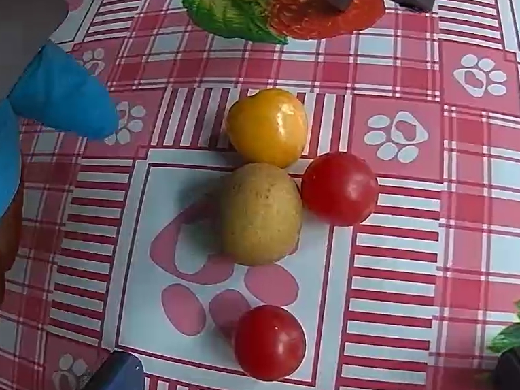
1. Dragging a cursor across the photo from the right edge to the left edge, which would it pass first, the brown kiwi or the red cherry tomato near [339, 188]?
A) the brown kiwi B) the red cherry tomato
B
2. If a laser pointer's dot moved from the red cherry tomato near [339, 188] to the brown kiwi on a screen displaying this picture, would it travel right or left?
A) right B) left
B
